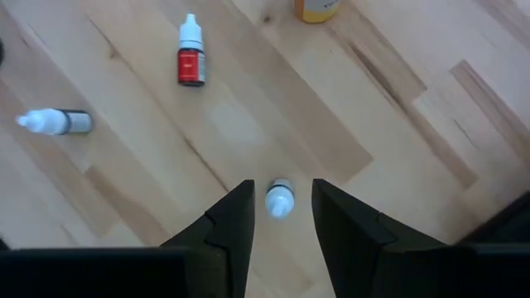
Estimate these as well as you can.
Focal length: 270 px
Query: Determine if the end effector, advanced 0.06 m along its pointing direction, would still be short of the small white bottle at column 46, row 121. Return a boolean.
Result: true
Query: How far does the small white bottle at column 46, row 121 sit to either side of the jaws in meters?
Result: left 0.154
